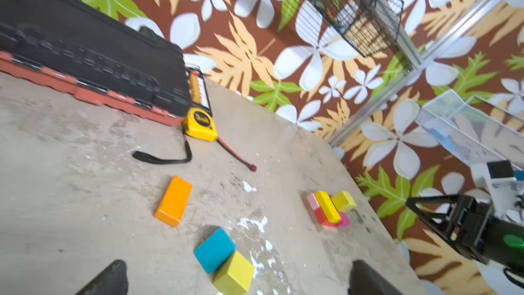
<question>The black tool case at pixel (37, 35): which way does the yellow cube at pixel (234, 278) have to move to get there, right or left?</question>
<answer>left</answer>
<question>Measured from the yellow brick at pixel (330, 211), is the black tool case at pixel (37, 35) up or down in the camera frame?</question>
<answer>up</answer>
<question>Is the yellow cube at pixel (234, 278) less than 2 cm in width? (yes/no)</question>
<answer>no</answer>
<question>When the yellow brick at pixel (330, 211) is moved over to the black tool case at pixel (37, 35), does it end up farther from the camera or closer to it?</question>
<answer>closer</answer>
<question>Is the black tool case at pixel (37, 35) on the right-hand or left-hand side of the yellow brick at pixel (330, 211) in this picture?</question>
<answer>left</answer>
